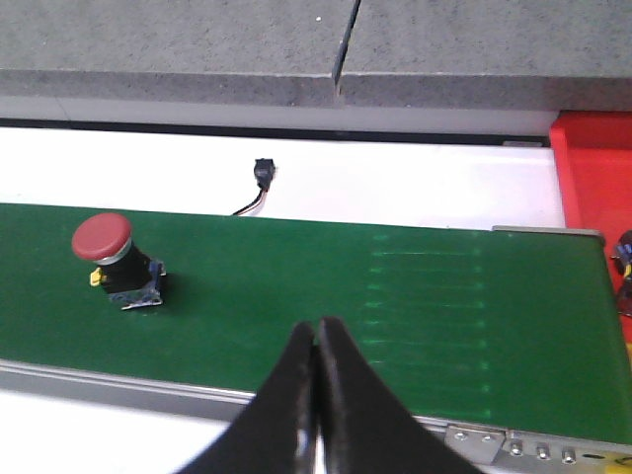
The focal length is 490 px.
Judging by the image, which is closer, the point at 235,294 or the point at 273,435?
the point at 273,435

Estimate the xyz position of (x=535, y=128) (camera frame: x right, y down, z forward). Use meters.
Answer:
(0.229, -0.100, 0.504)

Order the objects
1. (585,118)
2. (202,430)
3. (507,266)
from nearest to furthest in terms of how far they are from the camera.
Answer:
1. (507,266)
2. (202,430)
3. (585,118)

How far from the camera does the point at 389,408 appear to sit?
0.075m

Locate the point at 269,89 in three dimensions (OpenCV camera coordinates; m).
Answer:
(-0.046, -0.142, 0.509)

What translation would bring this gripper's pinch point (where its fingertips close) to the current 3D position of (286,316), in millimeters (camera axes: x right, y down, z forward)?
(-22, 33, 230)

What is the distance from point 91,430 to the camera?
38.5 cm

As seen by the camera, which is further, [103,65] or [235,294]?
[103,65]

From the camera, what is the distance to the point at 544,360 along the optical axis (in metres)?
0.305

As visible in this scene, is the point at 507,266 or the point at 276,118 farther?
the point at 276,118

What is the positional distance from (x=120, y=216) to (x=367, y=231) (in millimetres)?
181

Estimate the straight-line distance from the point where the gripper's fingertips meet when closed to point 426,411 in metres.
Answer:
0.206

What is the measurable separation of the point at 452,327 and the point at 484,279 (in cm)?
4.5

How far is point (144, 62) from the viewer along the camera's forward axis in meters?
0.537

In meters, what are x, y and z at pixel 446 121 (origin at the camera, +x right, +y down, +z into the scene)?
(0.142, -0.110, 0.517)

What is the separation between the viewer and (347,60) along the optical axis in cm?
49.2

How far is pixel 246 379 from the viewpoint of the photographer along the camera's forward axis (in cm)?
32.1

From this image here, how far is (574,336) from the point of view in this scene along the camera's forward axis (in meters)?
0.313

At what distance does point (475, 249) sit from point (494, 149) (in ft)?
0.652

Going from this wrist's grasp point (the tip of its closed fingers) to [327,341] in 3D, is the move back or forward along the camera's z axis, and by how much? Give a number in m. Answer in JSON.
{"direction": "back", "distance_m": 0.017}

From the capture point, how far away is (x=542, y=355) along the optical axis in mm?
307

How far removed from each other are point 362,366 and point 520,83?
17.11 inches

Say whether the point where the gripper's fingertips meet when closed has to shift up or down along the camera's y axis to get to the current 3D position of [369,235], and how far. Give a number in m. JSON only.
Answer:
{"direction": "up", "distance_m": 0.024}

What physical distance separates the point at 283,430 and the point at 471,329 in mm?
280

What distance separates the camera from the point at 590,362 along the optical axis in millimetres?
301

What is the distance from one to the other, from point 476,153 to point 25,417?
0.484m

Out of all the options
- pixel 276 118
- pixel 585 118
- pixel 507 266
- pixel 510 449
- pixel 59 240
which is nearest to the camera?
pixel 510 449
